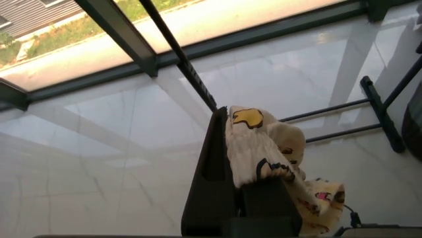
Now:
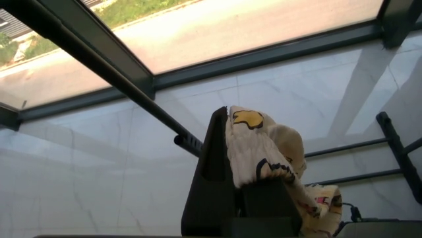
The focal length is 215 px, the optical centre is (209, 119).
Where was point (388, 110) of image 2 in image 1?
[371, 75]
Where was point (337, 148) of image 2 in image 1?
[323, 108]
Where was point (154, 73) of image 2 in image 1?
[157, 52]
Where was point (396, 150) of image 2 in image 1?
[377, 108]
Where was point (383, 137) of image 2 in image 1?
[365, 97]
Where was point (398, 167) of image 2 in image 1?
[378, 122]
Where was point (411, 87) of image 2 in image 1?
[389, 52]
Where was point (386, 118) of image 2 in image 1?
[368, 81]
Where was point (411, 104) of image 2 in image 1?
[390, 66]
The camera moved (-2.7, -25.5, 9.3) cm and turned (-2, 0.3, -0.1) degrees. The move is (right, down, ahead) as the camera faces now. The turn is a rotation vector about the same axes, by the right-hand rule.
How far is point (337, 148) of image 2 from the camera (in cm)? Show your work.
Match in image 1: (323, 108)
Lens distortion: small
Without the rotation = (323, 108) rotated by (2, -0.3, 0.1) degrees = (322, 101)
Shift in y = 101 - 148 = -47 px
Pixels from centre = 101 - 119 = -18 px
Depth = (focal length * move down - pixels from centre * move ahead) / shift = (215 * (-25.5) - (-18) * 9.3) / (-47) = (-5482.5 - (-167.4)) / (-47) = -5315.1 / (-47) = 113.1 cm
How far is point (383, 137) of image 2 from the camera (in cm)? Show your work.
Match in image 1: (365, 97)
Lens distortion: small
Without the rotation = (365, 97) rotated by (2, -0.3, 0.1) degrees = (364, 90)
Shift in y = 90 - 137 = -47 px
Pixels from centre = 90 - 119 = -29 px
Depth = (focal length * move down - pixels from centre * move ahead) / shift = (215 * (-25.5) - (-29) * 9.3) / (-47) = (-5482.5 - (-269.7)) / (-47) = -5212.8 / (-47) = 110.9 cm
